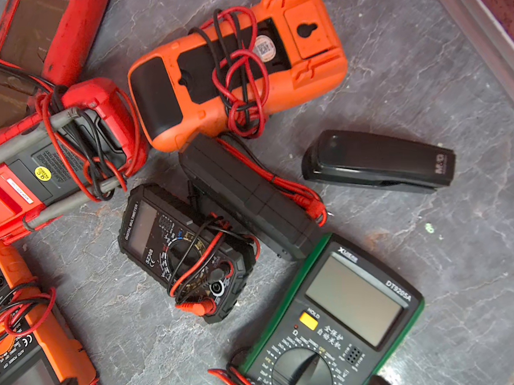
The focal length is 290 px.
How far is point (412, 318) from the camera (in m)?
0.21
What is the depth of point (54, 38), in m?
0.27
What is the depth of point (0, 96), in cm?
27.4
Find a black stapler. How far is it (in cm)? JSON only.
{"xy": [357, 158], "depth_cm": 20.9}
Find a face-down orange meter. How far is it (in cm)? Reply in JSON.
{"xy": [279, 65], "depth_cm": 22.9}
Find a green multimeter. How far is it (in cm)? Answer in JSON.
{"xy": [348, 313], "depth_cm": 22.1}
